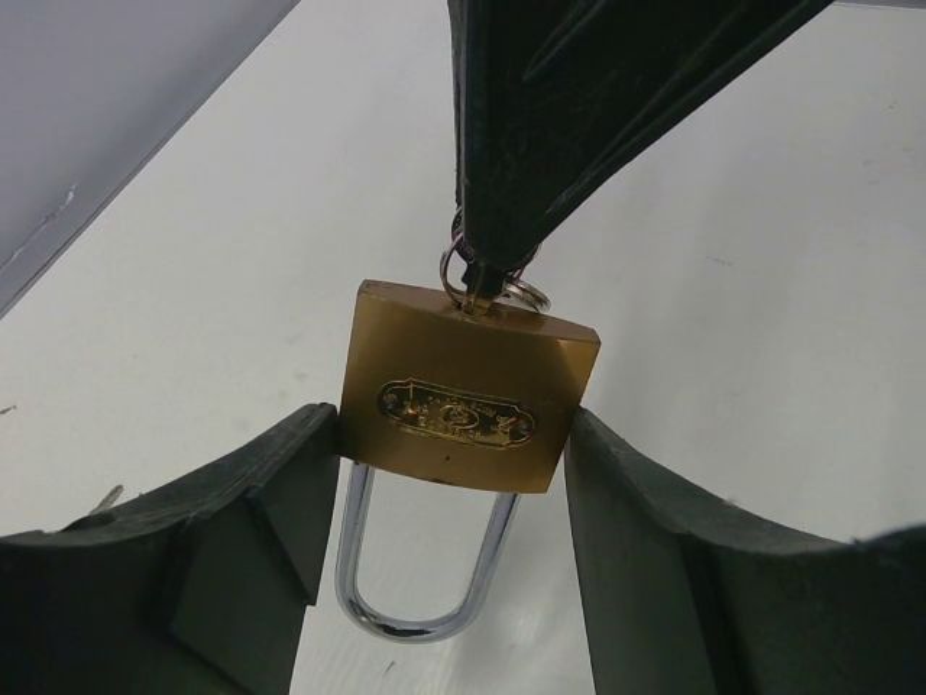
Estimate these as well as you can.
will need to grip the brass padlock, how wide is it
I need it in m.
0.054 m
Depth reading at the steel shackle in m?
0.297 m
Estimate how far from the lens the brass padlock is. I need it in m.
0.129 m
